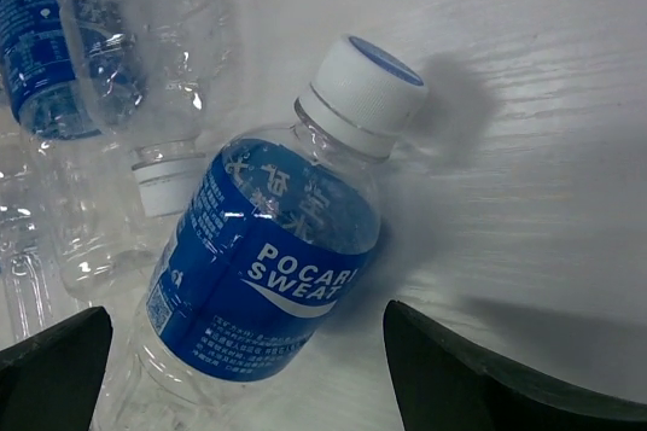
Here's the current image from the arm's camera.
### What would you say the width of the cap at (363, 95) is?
1.2 inches

